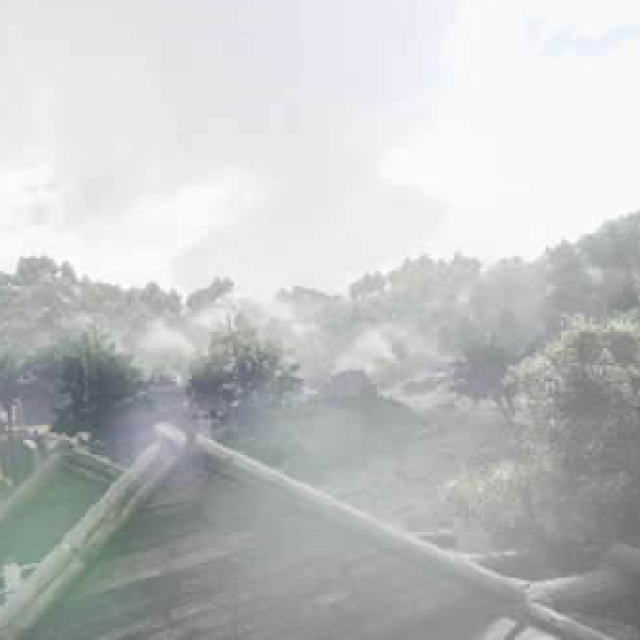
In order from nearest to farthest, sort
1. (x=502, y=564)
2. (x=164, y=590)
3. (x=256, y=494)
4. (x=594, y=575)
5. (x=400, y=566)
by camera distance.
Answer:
(x=164, y=590) → (x=256, y=494) → (x=400, y=566) → (x=594, y=575) → (x=502, y=564)

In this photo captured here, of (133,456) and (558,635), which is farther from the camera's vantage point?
(133,456)

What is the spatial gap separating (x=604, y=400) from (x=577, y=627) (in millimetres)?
6194

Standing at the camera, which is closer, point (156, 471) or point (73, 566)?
point (73, 566)

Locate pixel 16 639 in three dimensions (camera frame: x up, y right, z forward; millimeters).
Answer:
(-3038, -2867, 5188)

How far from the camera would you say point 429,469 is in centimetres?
4895

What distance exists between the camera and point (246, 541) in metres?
6.64

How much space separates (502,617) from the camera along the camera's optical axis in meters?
8.10

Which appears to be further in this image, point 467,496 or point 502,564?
point 467,496

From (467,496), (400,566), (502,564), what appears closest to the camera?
(400,566)

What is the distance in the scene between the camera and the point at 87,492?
18521 mm

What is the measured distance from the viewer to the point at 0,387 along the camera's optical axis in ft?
233

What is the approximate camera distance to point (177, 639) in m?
6.06

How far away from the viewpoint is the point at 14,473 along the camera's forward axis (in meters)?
48.0

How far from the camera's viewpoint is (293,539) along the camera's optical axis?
693 centimetres

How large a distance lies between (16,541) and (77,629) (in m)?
13.9

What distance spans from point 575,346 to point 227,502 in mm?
8208

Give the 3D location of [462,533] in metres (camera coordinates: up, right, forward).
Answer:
(-9.98, 6.28, 28.28)

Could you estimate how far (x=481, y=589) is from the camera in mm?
8112

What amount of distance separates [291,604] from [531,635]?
130 inches

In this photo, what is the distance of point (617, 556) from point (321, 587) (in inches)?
208

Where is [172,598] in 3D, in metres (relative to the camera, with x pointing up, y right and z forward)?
(-3.00, -1.59, 6.11)

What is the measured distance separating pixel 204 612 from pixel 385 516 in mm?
27230
